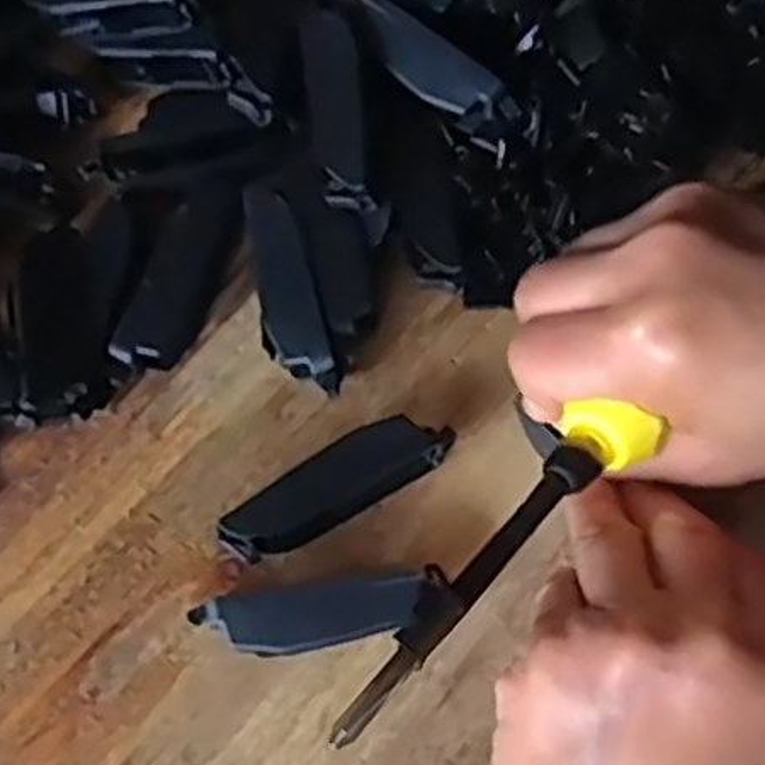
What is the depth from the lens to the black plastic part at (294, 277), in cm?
32.3
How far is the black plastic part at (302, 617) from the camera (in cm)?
29.2
